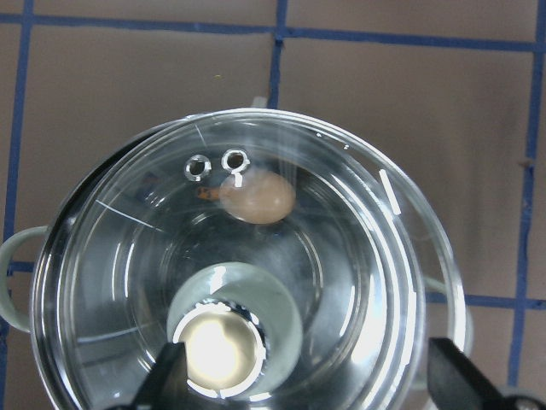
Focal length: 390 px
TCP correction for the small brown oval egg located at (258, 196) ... Left by 2.4 centimetres; up by 5.2 centimetres.
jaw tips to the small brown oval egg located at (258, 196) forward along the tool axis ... 14.0 centimetres.
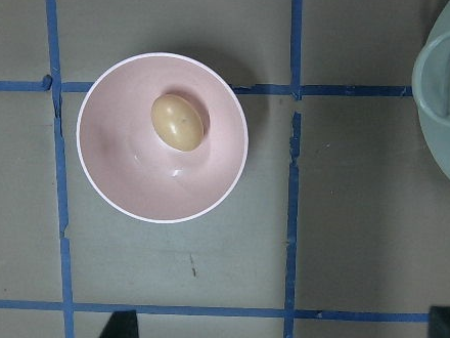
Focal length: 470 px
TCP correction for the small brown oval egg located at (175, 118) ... Left by 7.5 centimetres; up by 5.8 centimetres.
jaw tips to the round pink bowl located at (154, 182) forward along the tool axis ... 31.0 centimetres.
